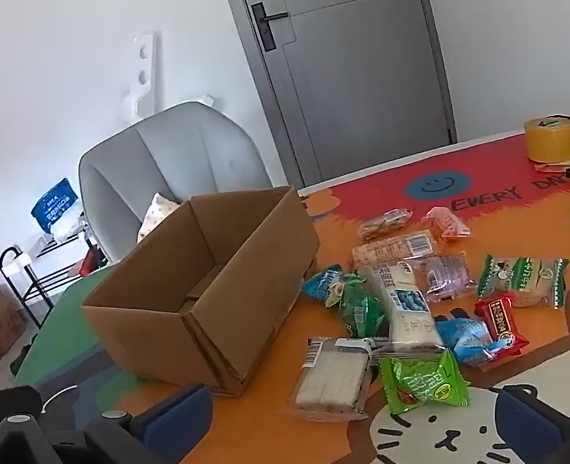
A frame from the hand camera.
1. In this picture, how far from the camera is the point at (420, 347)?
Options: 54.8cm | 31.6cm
31.6cm
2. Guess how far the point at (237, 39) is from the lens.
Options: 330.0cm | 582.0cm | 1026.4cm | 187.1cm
187.1cm
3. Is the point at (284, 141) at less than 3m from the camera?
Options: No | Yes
Yes
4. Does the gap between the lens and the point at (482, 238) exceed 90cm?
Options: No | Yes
No
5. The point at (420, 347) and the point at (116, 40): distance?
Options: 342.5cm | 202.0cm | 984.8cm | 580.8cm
202.0cm
